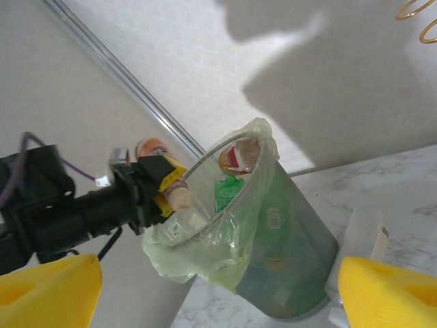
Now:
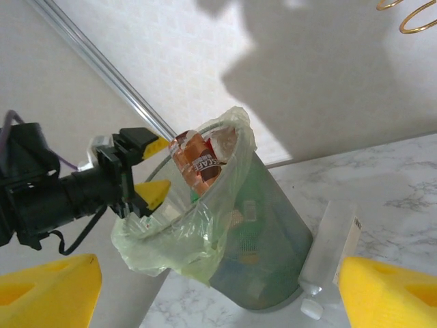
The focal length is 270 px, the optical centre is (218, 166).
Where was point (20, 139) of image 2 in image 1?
moved
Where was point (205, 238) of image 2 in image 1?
[232, 245]
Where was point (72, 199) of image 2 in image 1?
moved
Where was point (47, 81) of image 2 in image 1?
[80, 99]
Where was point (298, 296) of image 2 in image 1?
[325, 305]
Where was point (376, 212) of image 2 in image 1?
[404, 219]
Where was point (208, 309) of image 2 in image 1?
[234, 317]
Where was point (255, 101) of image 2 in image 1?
[276, 111]
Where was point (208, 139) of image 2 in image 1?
[231, 149]
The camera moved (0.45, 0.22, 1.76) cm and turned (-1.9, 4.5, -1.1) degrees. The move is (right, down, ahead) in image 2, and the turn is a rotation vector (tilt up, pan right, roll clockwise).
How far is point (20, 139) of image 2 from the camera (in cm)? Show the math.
Match in image 1: it moved, so can't triangulate
Estimated depth ≈ 28.1 cm
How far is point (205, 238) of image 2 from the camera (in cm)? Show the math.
Match in image 1: (232, 245)
Lens distortion: small
Without the rotation = (232, 245) rotated by (1.9, -4.5, 1.1) degrees = (209, 235)
Shift in x = 209 − 205 = 4 px, too small to triangulate
Estimated depth ≈ 34.7 cm
